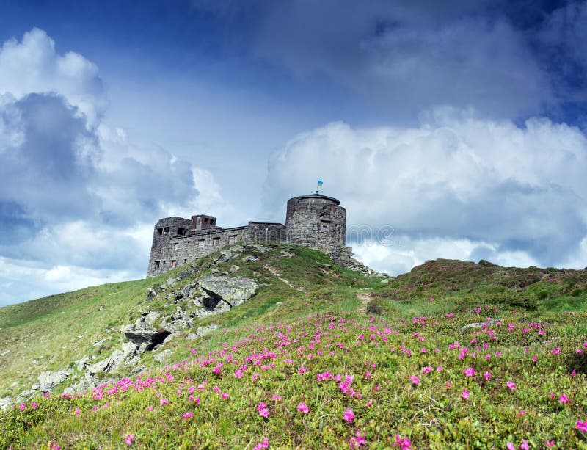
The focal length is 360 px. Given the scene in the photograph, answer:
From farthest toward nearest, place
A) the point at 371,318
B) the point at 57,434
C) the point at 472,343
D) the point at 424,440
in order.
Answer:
1. the point at 371,318
2. the point at 472,343
3. the point at 57,434
4. the point at 424,440

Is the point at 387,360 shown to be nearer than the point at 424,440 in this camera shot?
No

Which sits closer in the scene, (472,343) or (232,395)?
(232,395)

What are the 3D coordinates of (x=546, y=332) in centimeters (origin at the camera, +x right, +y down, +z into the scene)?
(692, 293, 990)

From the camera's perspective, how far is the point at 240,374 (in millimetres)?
8523

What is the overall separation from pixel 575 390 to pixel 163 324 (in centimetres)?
2760

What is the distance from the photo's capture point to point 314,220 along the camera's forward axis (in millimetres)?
58969

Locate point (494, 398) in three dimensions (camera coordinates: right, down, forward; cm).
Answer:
(359, 311, 646)

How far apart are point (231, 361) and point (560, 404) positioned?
24.7ft

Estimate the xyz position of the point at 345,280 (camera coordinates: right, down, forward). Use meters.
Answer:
(6.16, 6.64, 43.06)

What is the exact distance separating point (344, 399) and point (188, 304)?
2695 cm

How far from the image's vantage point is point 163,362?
19172 mm

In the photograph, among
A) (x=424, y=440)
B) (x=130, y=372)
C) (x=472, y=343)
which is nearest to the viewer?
(x=424, y=440)

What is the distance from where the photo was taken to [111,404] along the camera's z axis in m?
7.53

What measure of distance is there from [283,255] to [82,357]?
24.9m

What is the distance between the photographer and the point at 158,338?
1032 inches

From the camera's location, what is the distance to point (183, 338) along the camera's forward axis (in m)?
23.5

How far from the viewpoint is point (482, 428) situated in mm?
5531

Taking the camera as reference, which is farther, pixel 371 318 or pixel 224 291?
pixel 224 291

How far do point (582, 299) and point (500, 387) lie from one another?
12.2 m

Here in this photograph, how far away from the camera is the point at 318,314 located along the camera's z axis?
711 inches

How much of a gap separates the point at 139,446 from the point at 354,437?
346 centimetres

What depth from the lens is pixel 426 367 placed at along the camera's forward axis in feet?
24.8
